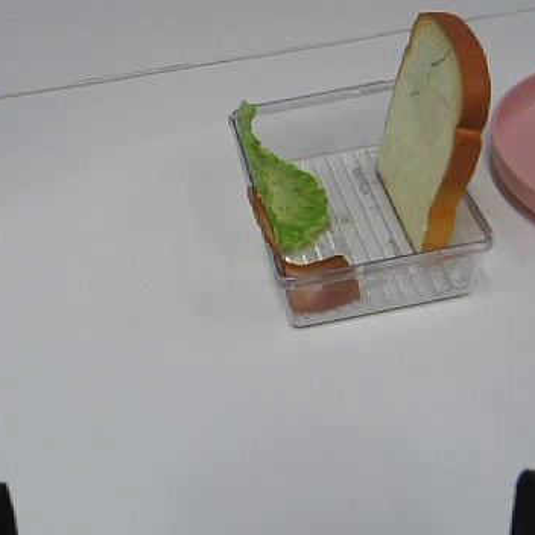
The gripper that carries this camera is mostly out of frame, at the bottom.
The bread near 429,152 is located 39.6cm from the end effector's fingertips.
